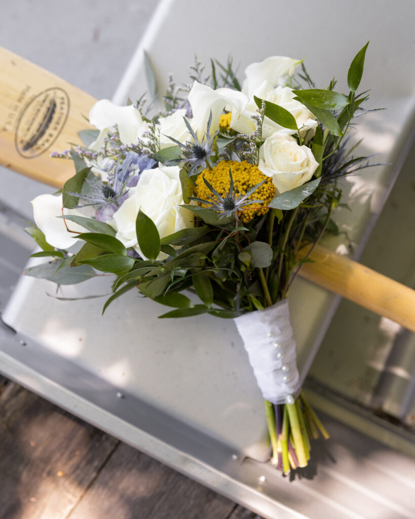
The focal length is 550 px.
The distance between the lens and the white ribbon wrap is 62 centimetres.
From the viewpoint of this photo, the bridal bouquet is 46 centimetres away.
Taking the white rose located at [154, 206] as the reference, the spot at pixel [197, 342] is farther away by 23 centimetres.
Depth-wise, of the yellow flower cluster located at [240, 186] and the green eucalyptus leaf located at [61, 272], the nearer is the yellow flower cluster.
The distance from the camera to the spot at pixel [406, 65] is 68 centimetres.
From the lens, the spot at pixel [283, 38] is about 70 centimetres away.
